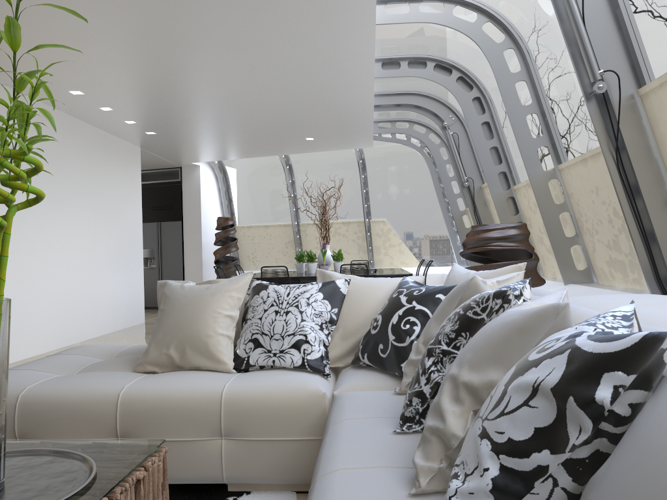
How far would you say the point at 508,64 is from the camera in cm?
543

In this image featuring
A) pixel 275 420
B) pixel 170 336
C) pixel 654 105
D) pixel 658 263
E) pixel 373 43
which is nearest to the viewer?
pixel 275 420

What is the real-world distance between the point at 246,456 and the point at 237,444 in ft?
0.20

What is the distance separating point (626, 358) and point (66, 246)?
738 centimetres

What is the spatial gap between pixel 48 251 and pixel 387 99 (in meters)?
4.76

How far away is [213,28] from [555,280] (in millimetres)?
3824

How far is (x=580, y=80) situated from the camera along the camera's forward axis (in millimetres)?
3408

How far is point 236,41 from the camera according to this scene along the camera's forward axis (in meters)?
4.99

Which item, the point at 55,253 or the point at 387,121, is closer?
the point at 55,253

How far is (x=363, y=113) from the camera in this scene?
7.68 metres

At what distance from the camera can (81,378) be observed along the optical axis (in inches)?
107

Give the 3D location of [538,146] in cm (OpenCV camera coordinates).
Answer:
(175, -89, 493)

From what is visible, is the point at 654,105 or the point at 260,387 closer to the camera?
the point at 260,387

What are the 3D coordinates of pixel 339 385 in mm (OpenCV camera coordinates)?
(27, 598, 2558)

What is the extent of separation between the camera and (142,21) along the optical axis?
451 centimetres

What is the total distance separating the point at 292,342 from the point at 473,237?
197cm

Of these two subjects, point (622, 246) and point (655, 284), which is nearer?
point (655, 284)

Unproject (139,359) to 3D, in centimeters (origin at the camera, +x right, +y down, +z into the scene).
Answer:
(-107, 60, 318)

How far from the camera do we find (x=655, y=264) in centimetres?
336

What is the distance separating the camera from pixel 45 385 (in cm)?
264

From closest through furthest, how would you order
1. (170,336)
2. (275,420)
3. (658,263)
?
1. (275,420)
2. (170,336)
3. (658,263)

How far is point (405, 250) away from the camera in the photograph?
1171 cm

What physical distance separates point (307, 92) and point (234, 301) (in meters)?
4.20
